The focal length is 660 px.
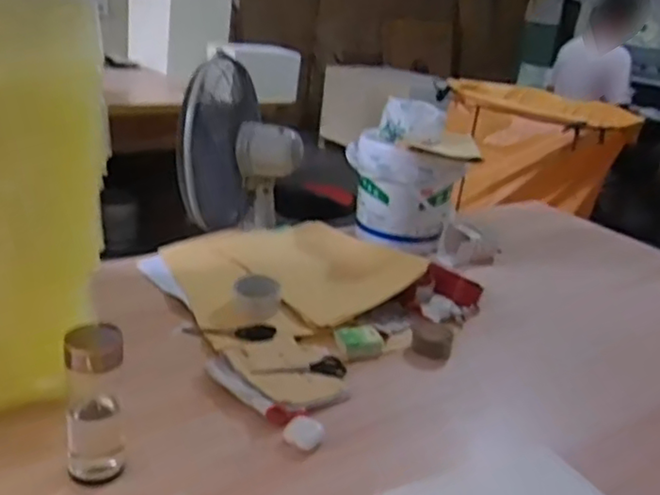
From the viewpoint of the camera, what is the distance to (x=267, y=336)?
1097mm

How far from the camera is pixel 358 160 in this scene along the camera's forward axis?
57.50 inches

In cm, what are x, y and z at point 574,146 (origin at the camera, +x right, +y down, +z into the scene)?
(78.1, -32.3, 209.3)

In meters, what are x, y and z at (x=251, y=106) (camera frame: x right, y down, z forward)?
(-0.197, -0.354, 1.649)

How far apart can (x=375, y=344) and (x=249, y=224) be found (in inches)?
25.94

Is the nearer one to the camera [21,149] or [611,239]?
[21,149]

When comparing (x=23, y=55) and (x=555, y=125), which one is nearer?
(x=23, y=55)

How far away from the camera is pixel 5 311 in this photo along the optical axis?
2.648 feet

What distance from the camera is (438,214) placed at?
145.7cm

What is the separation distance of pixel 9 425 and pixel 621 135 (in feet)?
6.327

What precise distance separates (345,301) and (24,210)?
1.910 feet

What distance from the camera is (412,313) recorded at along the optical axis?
121.3 centimetres

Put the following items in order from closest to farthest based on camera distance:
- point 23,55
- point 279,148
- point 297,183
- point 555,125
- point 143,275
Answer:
point 23,55 → point 143,275 → point 279,148 → point 555,125 → point 297,183

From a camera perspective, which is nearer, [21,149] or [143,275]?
[21,149]

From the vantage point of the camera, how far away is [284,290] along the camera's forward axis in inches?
49.55

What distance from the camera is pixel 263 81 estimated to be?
9.236ft

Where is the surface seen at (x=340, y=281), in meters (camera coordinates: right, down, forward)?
(0.020, 0.065, 1.240)

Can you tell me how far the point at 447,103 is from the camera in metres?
2.416

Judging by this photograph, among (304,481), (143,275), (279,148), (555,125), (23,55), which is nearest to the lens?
(23,55)

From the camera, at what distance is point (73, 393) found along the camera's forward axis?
77.0 centimetres

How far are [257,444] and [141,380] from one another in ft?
0.704

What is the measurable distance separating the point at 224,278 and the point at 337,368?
0.951ft

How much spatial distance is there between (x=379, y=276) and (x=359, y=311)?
0.272ft
